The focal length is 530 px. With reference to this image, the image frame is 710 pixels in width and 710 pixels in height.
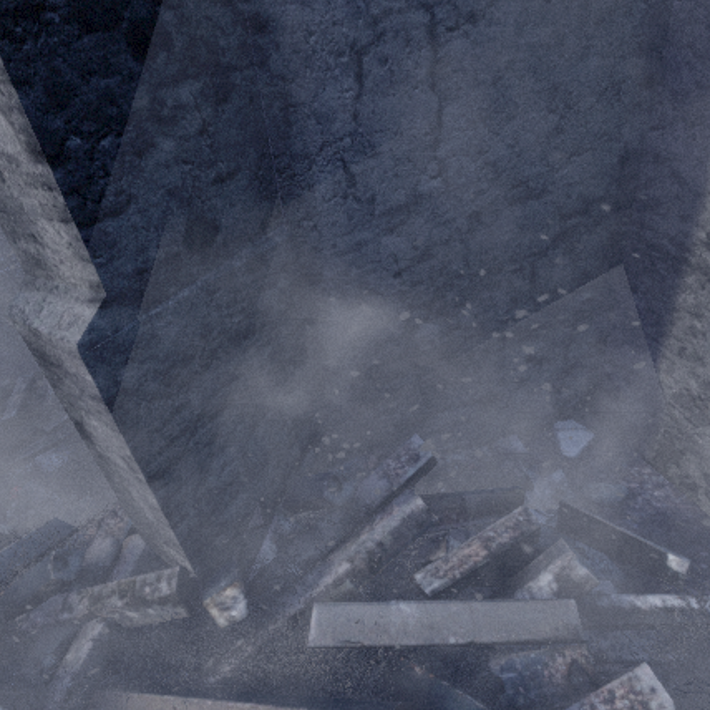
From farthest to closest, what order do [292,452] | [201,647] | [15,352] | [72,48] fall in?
[15,352], [292,452], [201,647], [72,48]

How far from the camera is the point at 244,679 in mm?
2838

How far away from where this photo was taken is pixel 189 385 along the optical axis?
2.68m

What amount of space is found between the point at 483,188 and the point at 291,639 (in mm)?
2929

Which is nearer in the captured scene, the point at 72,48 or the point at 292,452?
the point at 72,48

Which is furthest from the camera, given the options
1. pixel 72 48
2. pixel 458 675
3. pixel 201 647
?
pixel 201 647

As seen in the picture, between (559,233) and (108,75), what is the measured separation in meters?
2.85

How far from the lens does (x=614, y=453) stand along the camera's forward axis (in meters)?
4.40

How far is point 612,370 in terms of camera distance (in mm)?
4400

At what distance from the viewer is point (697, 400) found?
365 cm

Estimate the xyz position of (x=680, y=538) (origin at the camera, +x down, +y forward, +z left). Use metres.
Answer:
(1.30, 3.65, -2.30)

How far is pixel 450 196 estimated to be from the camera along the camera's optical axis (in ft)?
10.9

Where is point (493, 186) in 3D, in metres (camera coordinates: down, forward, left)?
(-1.03, 3.38, -0.86)

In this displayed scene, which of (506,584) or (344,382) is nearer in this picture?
(506,584)

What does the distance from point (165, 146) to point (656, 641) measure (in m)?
3.46

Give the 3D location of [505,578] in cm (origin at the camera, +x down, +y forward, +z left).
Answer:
(144, 330, -96)

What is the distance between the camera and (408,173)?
3.17 metres

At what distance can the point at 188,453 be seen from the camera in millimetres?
2772

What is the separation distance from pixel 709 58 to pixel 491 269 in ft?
5.20

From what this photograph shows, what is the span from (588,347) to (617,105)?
70.1 inches

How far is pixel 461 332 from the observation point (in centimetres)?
386

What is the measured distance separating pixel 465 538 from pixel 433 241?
2043 millimetres

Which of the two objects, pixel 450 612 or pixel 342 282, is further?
pixel 342 282
